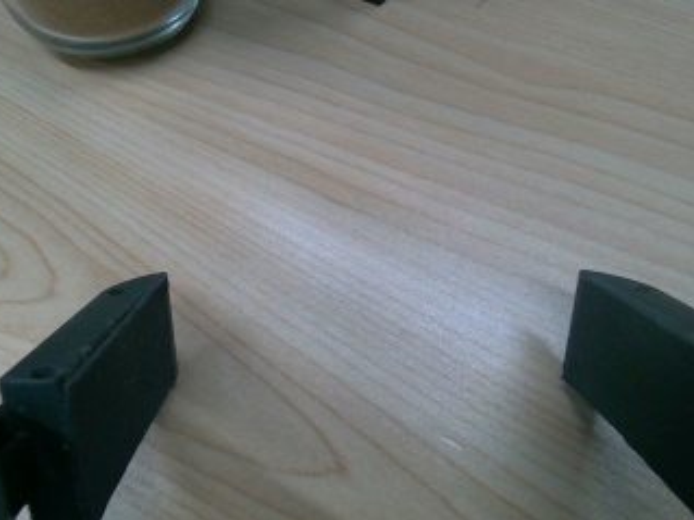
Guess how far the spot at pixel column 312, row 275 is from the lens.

111 mm

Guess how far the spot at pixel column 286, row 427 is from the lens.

94 mm

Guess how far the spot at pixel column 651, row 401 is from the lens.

69 mm

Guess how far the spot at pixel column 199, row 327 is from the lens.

104 mm

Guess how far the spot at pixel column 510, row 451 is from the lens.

94 mm

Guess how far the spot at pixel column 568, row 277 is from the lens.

113 mm

